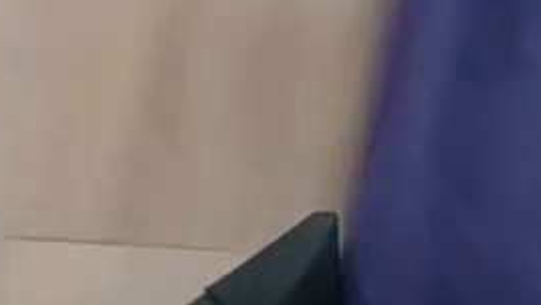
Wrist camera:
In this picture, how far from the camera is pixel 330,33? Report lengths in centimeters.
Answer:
15 centimeters or so.
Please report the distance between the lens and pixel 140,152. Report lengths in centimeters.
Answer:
I'd say 13 centimeters.
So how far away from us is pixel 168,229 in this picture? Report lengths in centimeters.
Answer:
Approximately 13 centimeters.
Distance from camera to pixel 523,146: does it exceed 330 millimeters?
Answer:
no
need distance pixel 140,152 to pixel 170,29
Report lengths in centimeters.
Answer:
It's about 3 centimeters.
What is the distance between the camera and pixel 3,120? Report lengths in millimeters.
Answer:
Its depth is about 137 millimeters.
